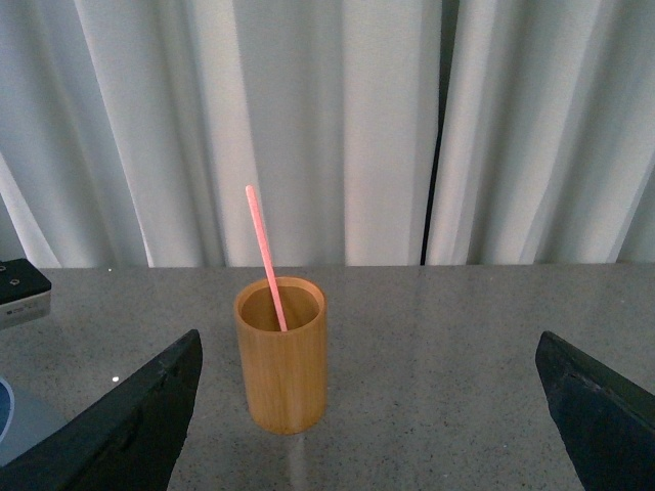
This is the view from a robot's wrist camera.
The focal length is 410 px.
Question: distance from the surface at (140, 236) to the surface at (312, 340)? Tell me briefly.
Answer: It's about 17 inches.

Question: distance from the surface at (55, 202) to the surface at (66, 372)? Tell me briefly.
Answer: It's about 11 inches.

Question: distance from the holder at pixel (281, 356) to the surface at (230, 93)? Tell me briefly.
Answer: It's about 13 inches.

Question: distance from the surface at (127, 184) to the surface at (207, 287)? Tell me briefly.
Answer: It's about 7 inches.

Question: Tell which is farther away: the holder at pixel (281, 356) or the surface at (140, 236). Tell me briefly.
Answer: the surface at (140, 236)

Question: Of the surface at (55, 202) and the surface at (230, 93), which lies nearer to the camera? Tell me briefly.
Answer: That would be the surface at (230, 93).

